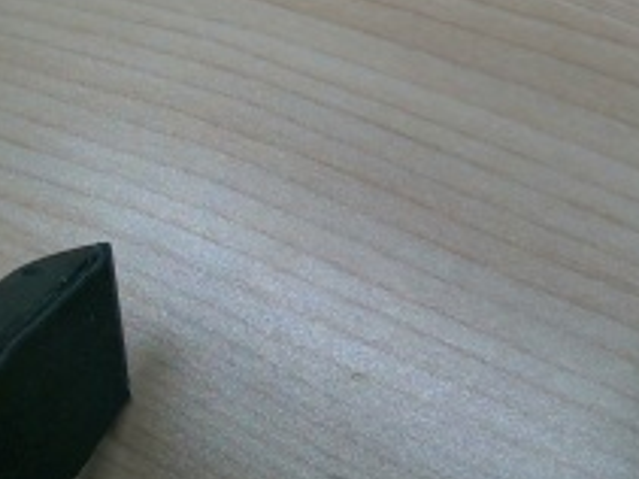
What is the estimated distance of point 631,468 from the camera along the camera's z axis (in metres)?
0.09

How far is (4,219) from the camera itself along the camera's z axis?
115 millimetres

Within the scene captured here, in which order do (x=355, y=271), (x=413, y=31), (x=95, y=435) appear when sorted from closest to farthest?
(x=95, y=435), (x=355, y=271), (x=413, y=31)

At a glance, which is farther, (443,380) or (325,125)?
(325,125)

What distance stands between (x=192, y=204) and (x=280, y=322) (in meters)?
0.03

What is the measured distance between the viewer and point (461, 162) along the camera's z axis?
113 mm

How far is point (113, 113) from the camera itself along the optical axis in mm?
123

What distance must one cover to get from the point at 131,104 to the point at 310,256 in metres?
0.05

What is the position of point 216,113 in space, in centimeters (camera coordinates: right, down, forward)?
(-1.8, -2.3, 12.1)

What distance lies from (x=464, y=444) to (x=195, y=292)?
4.7 cm

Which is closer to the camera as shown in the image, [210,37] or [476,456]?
[476,456]

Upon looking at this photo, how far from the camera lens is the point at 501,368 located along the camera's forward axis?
9.7 centimetres

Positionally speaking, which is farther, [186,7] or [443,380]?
[186,7]

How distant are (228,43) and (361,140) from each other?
0.03 meters

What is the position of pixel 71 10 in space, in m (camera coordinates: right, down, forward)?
(-0.050, -0.046, 0.135)

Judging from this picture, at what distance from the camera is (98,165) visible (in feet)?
0.39

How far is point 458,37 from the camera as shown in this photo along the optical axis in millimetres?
125

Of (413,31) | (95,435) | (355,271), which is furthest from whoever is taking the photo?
(413,31)

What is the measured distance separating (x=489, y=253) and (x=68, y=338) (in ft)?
0.21

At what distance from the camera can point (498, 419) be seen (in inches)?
3.69

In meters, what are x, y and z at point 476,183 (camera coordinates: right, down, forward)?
(0.027, -0.010, 0.111)

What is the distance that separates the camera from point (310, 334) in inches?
4.00
